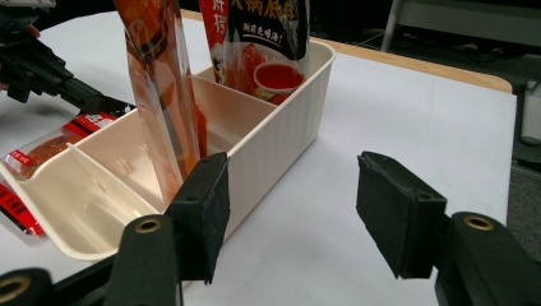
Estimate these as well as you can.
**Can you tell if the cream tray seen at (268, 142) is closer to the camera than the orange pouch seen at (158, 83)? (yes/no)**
No.

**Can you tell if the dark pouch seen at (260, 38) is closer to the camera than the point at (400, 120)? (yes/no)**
Yes.

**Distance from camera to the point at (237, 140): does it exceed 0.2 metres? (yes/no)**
Yes.

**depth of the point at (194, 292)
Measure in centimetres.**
Its depth is about 19.2 centimetres.

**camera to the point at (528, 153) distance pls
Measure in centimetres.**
Roughly 121.0 centimetres from the viewpoint.

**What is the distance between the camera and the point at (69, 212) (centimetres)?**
Close to 22.2 centimetres.

